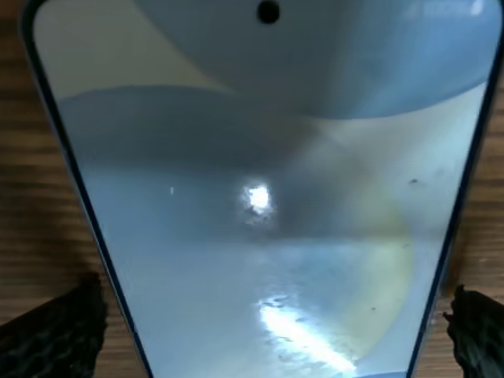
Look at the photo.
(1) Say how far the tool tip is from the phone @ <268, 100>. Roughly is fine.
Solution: Approximately 5 cm.
